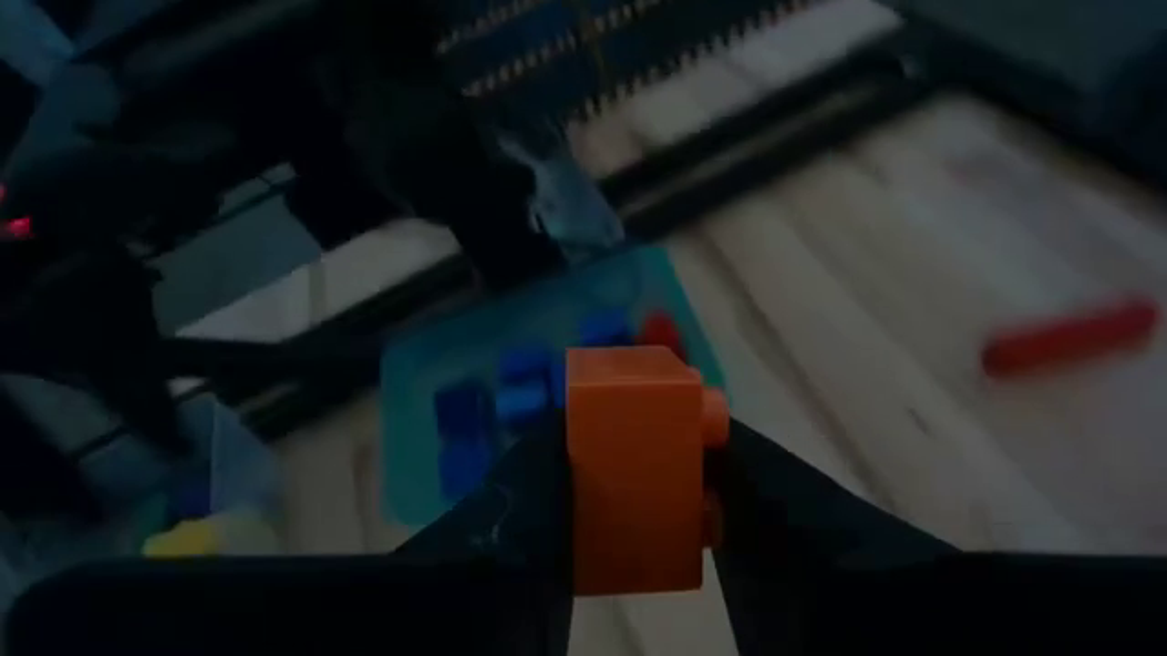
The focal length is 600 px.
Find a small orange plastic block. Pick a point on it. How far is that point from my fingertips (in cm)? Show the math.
Where the fingertips would meet: pixel (645, 433), depth ≈ 10.9 cm
Small orange plastic block: pixel (639, 416), depth ≈ 8.5 cm
Ahead = object depth - fingertip depth = 8.5 - 10.9 = -2.4 cm
Right of the fingertips ≈ -0.3 cm
Down from the fingertips ≈ -0.6 cm
Straight-line distance = √(ahead² + right² + down²) = √((-2.4)² + (-0.3)² + (-0.6)²) = 2.5 cm
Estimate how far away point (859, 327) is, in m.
0.349
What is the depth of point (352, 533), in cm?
36.9
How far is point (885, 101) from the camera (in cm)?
44.1
